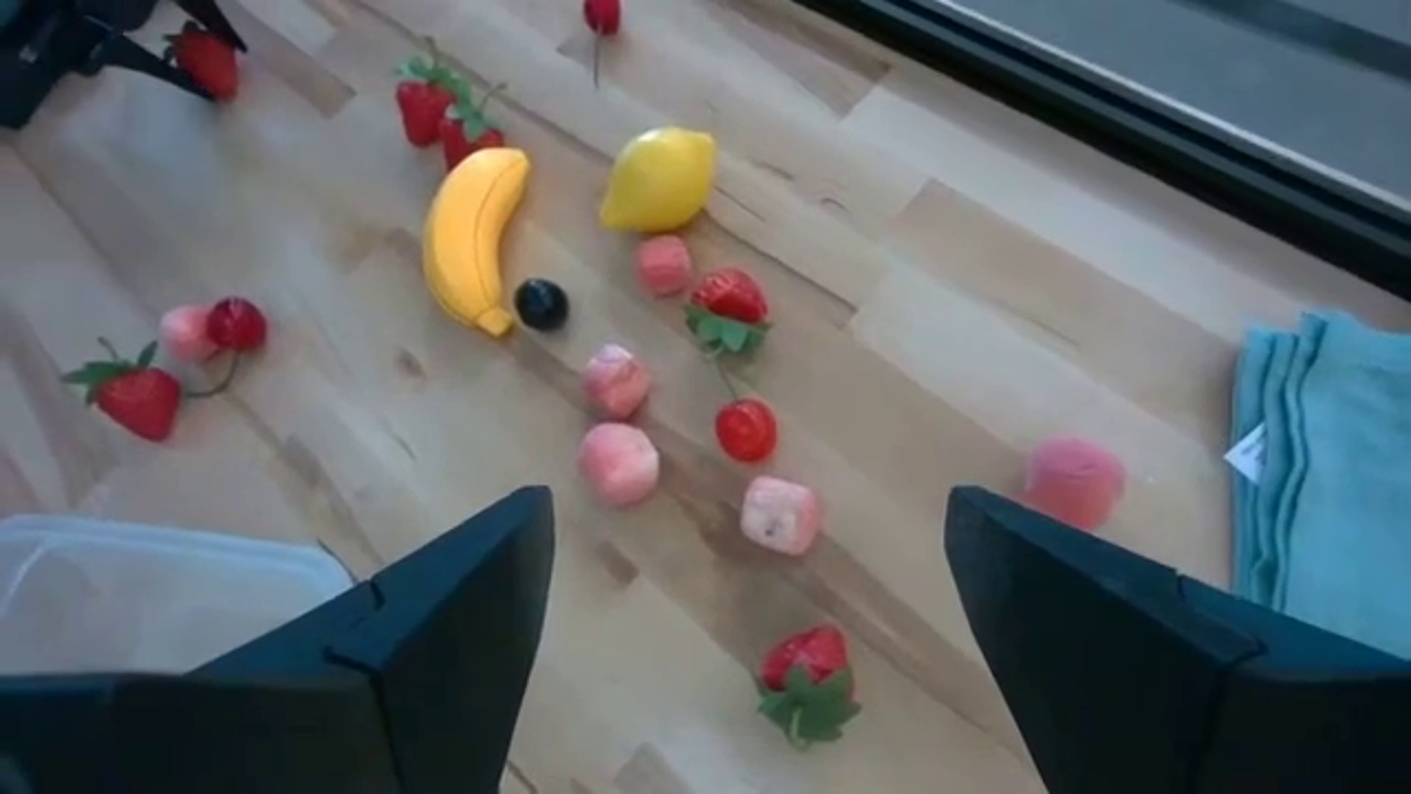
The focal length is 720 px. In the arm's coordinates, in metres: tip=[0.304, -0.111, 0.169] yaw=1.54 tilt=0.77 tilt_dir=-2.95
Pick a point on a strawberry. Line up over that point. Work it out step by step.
Strawberry: at (805, 671)
Where the gripper would land: (829, 618)
Error right in the picture ≈ -0.007 m
Error up in the picture ≈ -0.019 m
Picture right, in the arm's axes = (cos(yaw), sin(yaw)) = (cos(1.54), sin(1.54)) = (0.031, 1.000)
Picture up, in the arm's axes = (-sin(yaw), cos(yaw)) = (-1.000, 0.031)
Move = error right · picture right + error up · picture up = -0.007 · (0.031, 1.000) + (-0.019) · (-1.000, 0.031) = (0.019, -0.008) m
New position = tip + move = (0.304, -0.111) + (0.019, -0.008) = (0.323, -0.119) m
Distance to move = √(0.019² + (-0.008)²) = 0.021 m
Lined up before moving (within 0.02 m)? 0.021 ≥ 0.02, so no
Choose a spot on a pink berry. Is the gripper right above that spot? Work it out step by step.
Pink berry: at (781, 514)
Where the gripper would land: (829, 618)
Error right in the picture ≈ -0.014 m
Error up in the picture ≈ 0.035 m
Picture right, in the arm's axes = (cos(yaw), sin(yaw)) = (cos(1.54), sin(1.54)) = (0.031, 1.000)
Picture up, in the arm's axes = (-sin(yaw), cos(yaw)) = (-1.000, 0.031)
Move = error right · picture right + error up · picture up = -0.014 · (0.031, 1.000) + 0.035 · (-1.000, 0.031) = (-0.035, -0.013) m
New position = tip + move = (0.304, -0.111) + (-0.035, -0.013) = (0.269, -0.124) m
Distance to move = √((-0.035)² + (-0.013)²) = 0.037 m
Lined up (within 0.02 m)? 0.037 ≥ 0.02, so no
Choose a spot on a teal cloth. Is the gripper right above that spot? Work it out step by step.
Teal cloth: at (1319, 376)
Where the gripper would land: (829, 618)
Error right in the picture ≈ 0.180 m
Error up in the picture ≈ 0.079 m
Picture right, in the arm's axes = (cos(yaw), sin(yaw)) = (cos(1.54), sin(1.54)) = (0.031, 1.000)
Picture up, in the arm's axes = (-sin(yaw), cos(yaw)) = (-1.000, 0.031)
Move = error right · picture right + error up · picture up = 0.180 · (0.031, 1.000) + 0.079 · (-1.000, 0.031) = (-0.073, 0.182) m
New position = tip + move = (0.304, -0.111) + (-0.073, 0.182) = (0.231, 0.071) m
Distance to move = √((-0.073)² + 0.182²) = 0.196 m
Lined up (within 0.02 m)? 0.196 ≥ 0.02, so no
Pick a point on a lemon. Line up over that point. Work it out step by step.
Lemon: at (664, 168)
Where the gripper would land: (829, 618)
Error right in the picture ≈ -0.057 m
Error up in the picture ≈ 0.185 m
Picture right, in the arm's axes = (cos(yaw), sin(yaw)) = (cos(1.54), sin(1.54)) = (0.031, 1.000)
Picture up, in the arm's axes = (-sin(yaw), cos(yaw)) = (-1.000, 0.031)
Move = error right · picture right + error up · picture up = -0.057 · (0.031, 1.000) + 0.185 · (-1.000, 0.031) = (-0.187, -0.051) m
New position = tip + move = (0.304, -0.111) + (-0.187, -0.051) = (0.117, -0.162) m
Distance to move = √((-0.187)² + (-0.051)²) = 0.194 m
Lined up before moving (within 0.02 m)? 0.194 ≥ 0.02, so no
